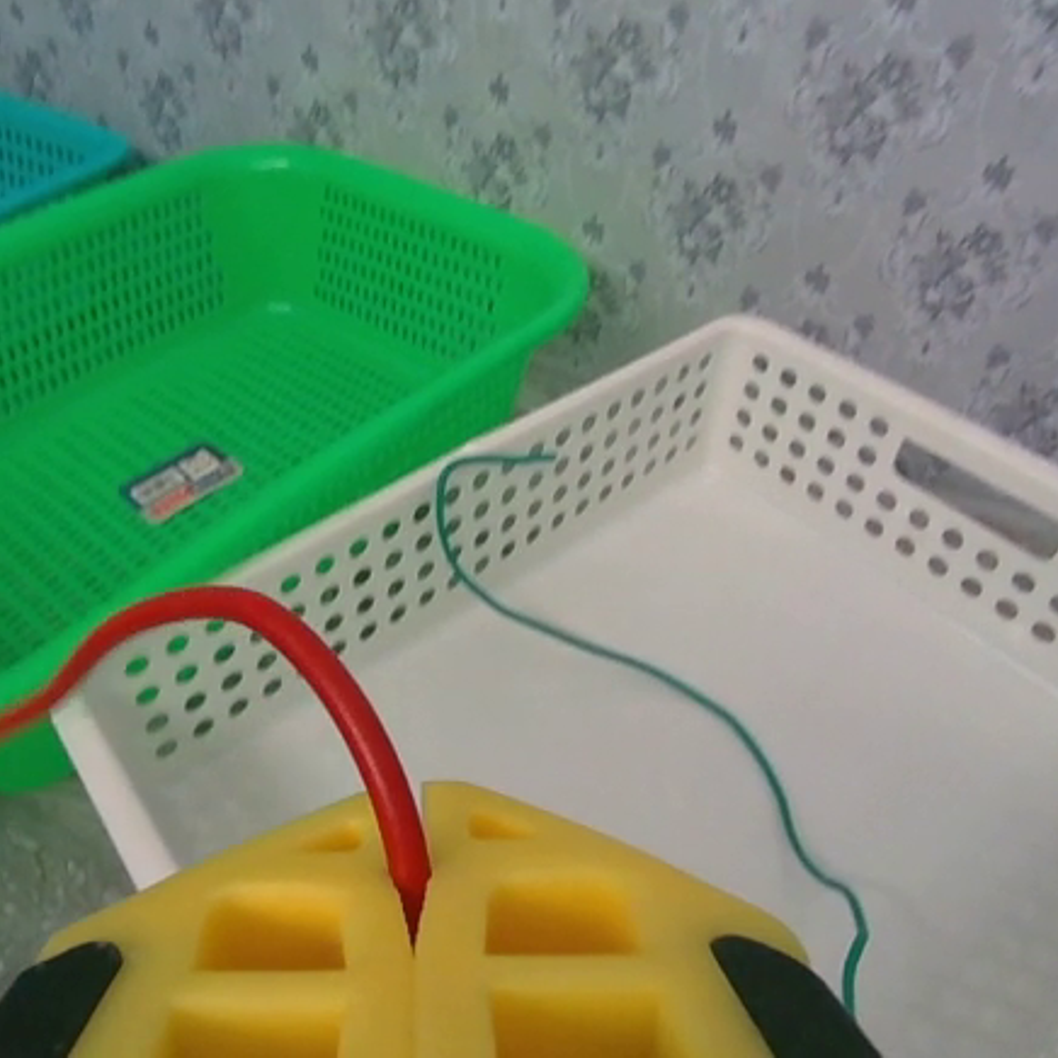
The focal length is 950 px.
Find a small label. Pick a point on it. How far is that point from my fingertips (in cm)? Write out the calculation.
Where the fingertips would meet: pixel (411, 835), depth ≈ 9.3 cm
Small label: pixel (168, 488), depth ≈ 46.5 cm
Forward = object depth − fingertip depth = 46.5 − 9.3 = 37.2 cm
Right of the fingertips ≈ -11.5 cm
Down from the fingertips ≈ -2.9 cm
Straight-line distance = √(forward² + right² + down²) = √(37.2² + (-11.5)² + (-2.9)²) = 39.0 cm
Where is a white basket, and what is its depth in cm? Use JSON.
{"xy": [950, 680], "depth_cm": 37.1}
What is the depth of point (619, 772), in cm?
34.7
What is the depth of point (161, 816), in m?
0.333
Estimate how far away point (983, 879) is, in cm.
31.2
